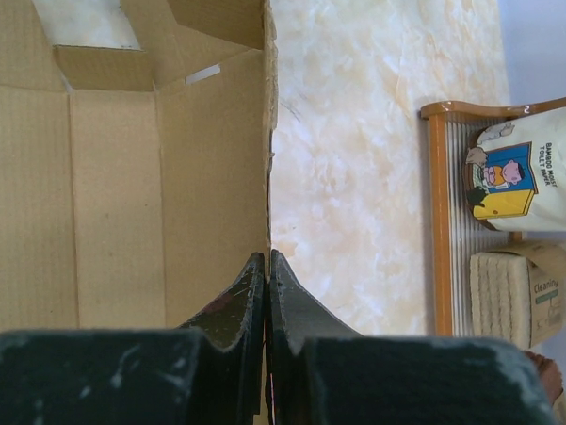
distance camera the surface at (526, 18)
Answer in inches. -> 19
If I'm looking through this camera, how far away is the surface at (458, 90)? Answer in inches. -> 17
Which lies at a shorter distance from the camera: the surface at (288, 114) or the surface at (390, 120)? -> surface at (288, 114)
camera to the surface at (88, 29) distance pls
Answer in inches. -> 9
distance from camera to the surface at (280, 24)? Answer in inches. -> 12
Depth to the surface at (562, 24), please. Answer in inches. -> 18
